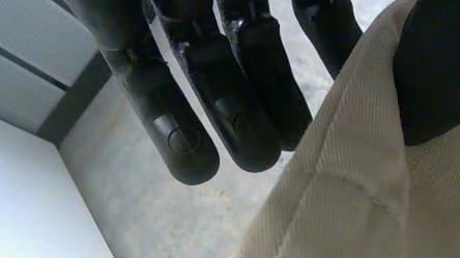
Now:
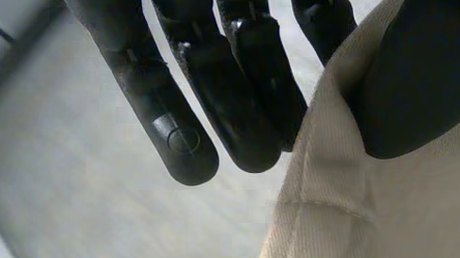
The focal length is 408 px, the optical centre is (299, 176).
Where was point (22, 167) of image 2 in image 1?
[116, 158]
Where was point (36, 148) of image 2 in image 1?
[129, 140]
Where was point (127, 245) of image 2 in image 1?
[212, 236]
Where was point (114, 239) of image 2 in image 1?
[199, 231]
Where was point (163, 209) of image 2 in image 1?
[247, 202]
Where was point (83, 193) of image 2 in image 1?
[170, 184]
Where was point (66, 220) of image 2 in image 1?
[155, 209]
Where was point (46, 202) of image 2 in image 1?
[136, 192]
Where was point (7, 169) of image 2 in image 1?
[103, 160]
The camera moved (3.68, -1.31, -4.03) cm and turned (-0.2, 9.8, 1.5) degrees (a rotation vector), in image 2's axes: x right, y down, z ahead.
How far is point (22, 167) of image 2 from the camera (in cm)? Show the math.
In image 1: (116, 158)
Lens distortion: small
With the camera's turn undone = (116, 158) rotated by (0.2, -9.8, -1.5) degrees = (24, 161)
Disparity in y = 161 − 167 = -6 px, too small to triangulate
Depth ≈ 100.4 cm
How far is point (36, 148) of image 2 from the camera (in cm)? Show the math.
In image 1: (129, 140)
Lens distortion: small
With the camera's turn undone = (129, 140) rotated by (0.2, -9.8, -1.5) degrees = (39, 141)
Disparity in y = 141 − 148 = -7 px, too small to triangulate
Depth ≈ 101.1 cm
